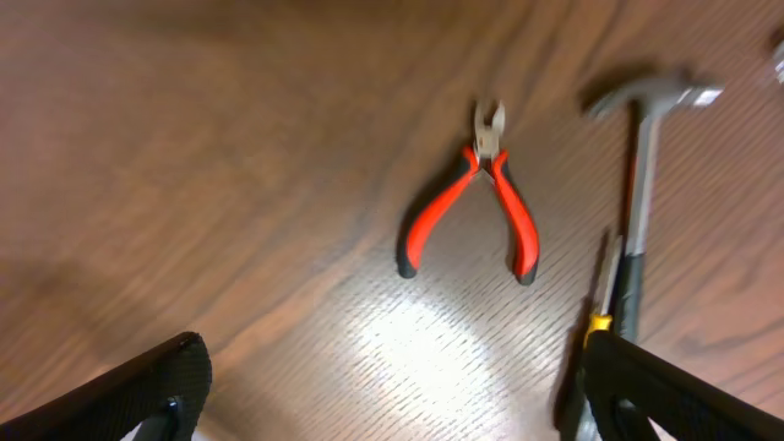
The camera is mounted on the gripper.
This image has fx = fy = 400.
gripper advance to level with the hammer @ x=659, y=92 - 149mm
Vertical direction from the gripper's centerline to the red-handled pliers @ x=483, y=153 in wrist view - up
the red-handled pliers @ x=483, y=153 side-to-side offset from the fingertips - 50mm right
sideways move to the hammer @ x=659, y=92 - 144mm right
approach-axis distance from the jaw tips to the red-handled pliers @ x=483, y=153 - 139mm
